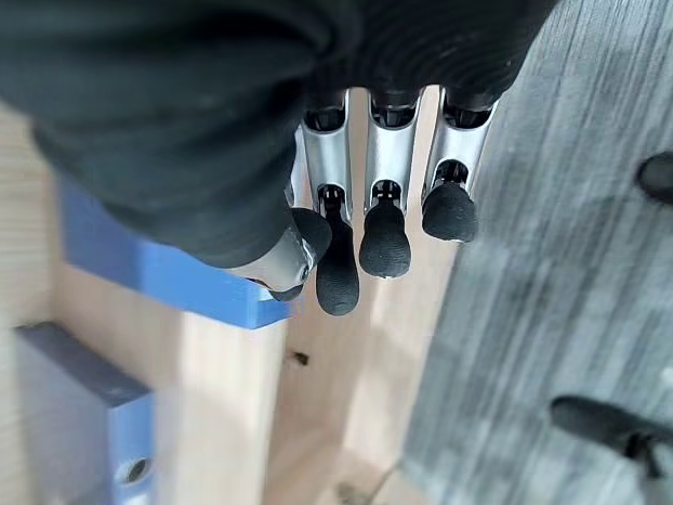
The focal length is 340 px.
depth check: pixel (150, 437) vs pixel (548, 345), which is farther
pixel (548, 345)
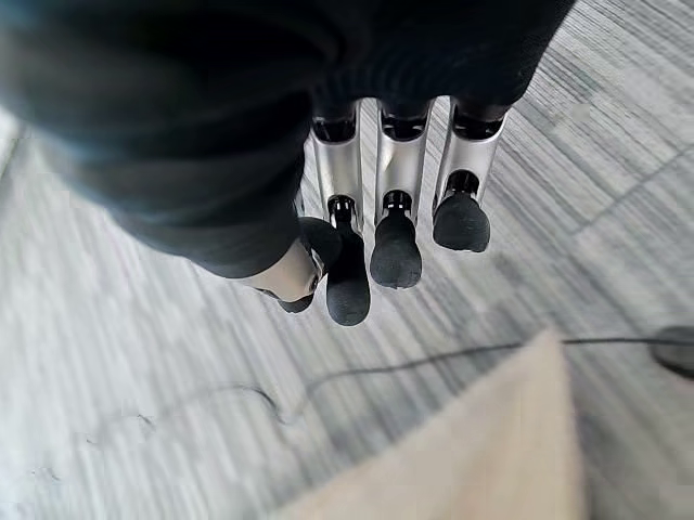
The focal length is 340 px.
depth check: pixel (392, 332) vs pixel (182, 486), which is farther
pixel (182, 486)
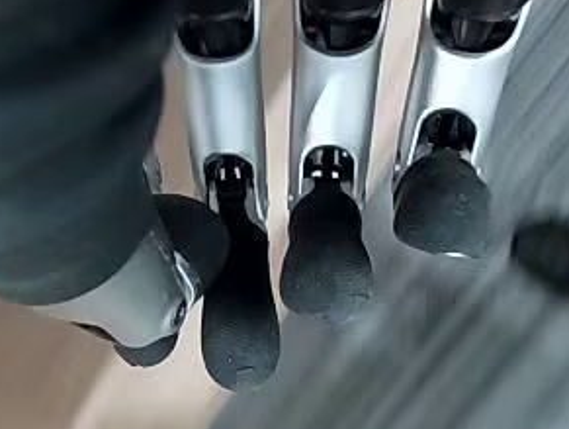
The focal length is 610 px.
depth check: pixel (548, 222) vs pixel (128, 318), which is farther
pixel (548, 222)
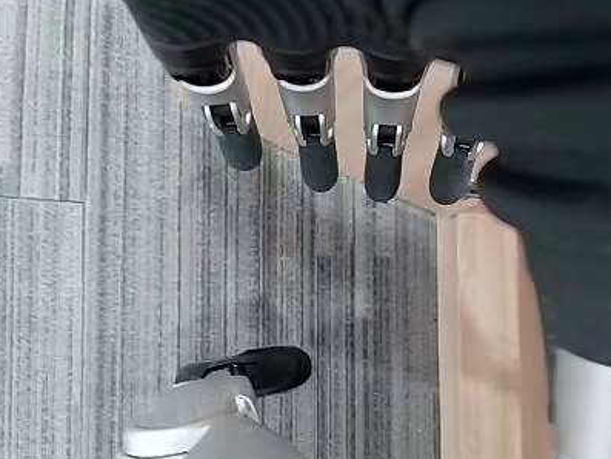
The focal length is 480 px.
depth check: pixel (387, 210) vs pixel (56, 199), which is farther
pixel (387, 210)
